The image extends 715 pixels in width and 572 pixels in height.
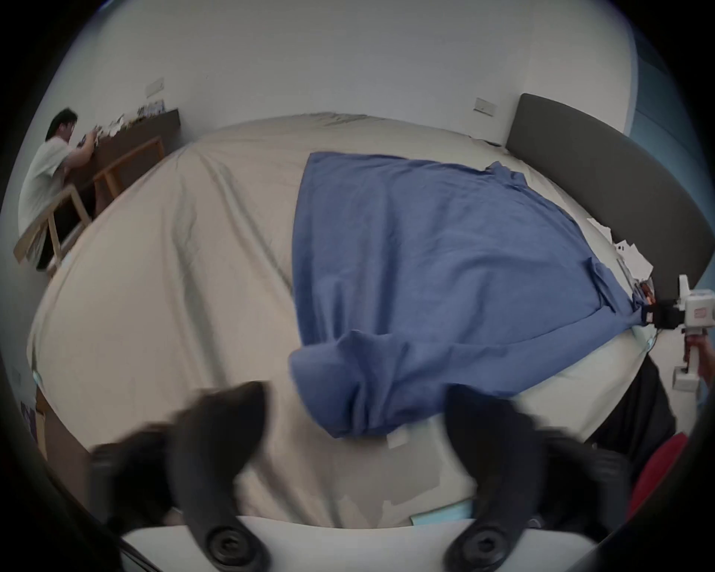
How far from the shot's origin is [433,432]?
4.53 inches

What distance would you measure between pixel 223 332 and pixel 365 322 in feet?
0.378

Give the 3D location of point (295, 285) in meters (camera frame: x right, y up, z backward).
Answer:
(-0.053, 0.002, -0.178)

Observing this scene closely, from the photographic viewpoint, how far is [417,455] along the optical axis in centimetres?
10.5

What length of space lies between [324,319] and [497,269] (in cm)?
20.5

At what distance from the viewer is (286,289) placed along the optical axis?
178 millimetres

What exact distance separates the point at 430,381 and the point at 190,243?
0.294 metres

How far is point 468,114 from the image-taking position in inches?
37.65

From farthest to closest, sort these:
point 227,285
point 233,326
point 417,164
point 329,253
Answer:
point 417,164 > point 329,253 > point 227,285 > point 233,326

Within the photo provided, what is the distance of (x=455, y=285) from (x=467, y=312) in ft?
0.112

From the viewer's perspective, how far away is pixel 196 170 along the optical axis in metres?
0.380

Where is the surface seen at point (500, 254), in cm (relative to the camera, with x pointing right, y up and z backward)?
(18.6, 4.2, -23.6)

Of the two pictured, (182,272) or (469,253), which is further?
(469,253)

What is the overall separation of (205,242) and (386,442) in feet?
0.890

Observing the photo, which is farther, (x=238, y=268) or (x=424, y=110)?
(x=424, y=110)

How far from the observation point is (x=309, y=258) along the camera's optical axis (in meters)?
0.203

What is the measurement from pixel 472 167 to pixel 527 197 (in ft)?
0.599

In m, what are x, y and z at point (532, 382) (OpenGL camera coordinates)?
(0.146, -0.079, -0.125)

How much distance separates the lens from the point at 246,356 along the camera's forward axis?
0.138m

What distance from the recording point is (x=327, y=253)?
21.0 centimetres

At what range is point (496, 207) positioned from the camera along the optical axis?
336 millimetres

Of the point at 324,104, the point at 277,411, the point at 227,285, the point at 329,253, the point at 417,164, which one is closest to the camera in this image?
the point at 277,411
